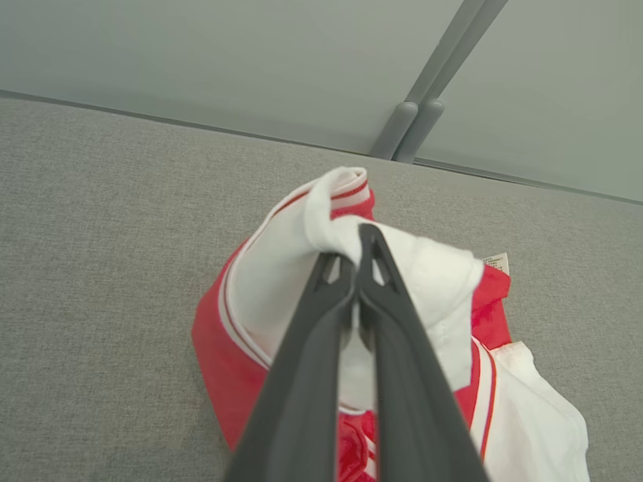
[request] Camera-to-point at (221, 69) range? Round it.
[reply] Roughly 56 centimeters
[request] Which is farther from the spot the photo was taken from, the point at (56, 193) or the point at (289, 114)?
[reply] The point at (289, 114)
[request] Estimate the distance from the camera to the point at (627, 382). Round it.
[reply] Roughly 34 centimeters
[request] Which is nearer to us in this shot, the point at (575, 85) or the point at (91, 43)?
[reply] The point at (91, 43)
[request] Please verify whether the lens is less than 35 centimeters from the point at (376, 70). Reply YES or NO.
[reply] NO
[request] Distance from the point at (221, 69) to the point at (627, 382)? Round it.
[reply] Roughly 61 centimeters
